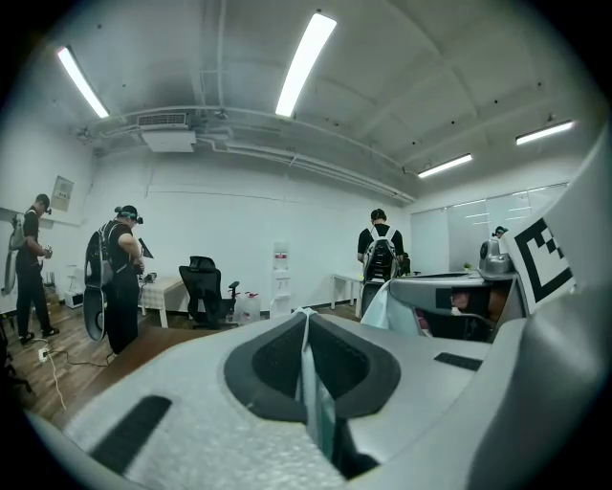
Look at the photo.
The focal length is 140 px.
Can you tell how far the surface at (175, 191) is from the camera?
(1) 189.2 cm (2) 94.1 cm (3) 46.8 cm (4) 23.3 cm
(1)
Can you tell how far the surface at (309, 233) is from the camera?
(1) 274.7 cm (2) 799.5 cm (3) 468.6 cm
(1)
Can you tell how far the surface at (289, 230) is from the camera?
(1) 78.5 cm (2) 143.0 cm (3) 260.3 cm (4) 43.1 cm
(3)
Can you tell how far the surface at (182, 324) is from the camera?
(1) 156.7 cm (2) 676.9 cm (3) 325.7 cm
(1)
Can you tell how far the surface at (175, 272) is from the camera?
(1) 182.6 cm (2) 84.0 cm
(1)
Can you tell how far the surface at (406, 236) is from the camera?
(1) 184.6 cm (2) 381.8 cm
(2)
